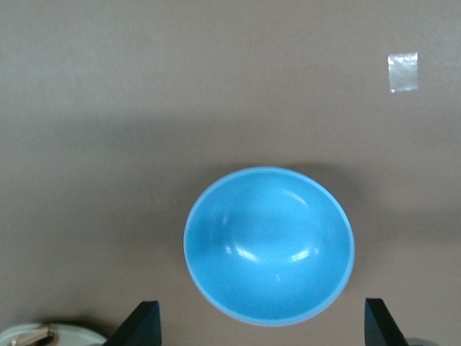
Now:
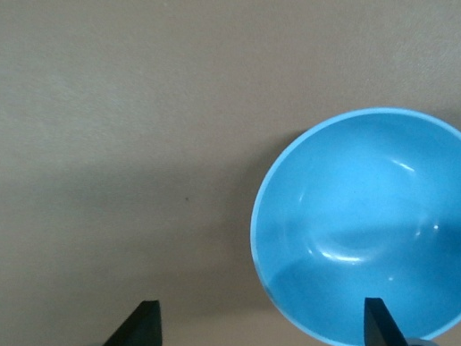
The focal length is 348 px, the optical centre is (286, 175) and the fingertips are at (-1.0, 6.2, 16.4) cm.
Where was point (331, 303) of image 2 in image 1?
[233, 286]
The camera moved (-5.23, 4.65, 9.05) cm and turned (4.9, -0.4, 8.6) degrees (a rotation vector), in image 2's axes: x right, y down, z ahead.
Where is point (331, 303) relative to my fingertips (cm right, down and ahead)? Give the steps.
Same point in image 1: (233, 286)
Lens distortion: small
With the camera's turn undone = (233, 286) rotated by (-4.9, 0.4, -8.6) degrees = (254, 326)
Parallax in x = 254 - 331 = -77 px
Pixels from centre = 254 - 286 = -32 px
Depth = (focal length × move right - pixels from centre × move ahead) / parallax = (348 × (-5.23) - (-32) × 9.05) / (-77) = (-1820.04 - (-289.6)) / (-77) = -1530.44 / (-77) = 19.9 cm
Right of the camera = (x - centre x) × depth / focal length = (331 - 286) × 19.9 / 348 = 2.6 cm
Down from the camera = (y - centre y) × depth / focal length = (303 - 175) × 19.9 / 348 = 7.3 cm
From the fingertips = (right, down, depth) - fingertips = (2.6, 7.3, 19.9) - (-1.0, 6.2, 16.4) = (3.6, 1.1, 3.5) cm
Between the fingers? no
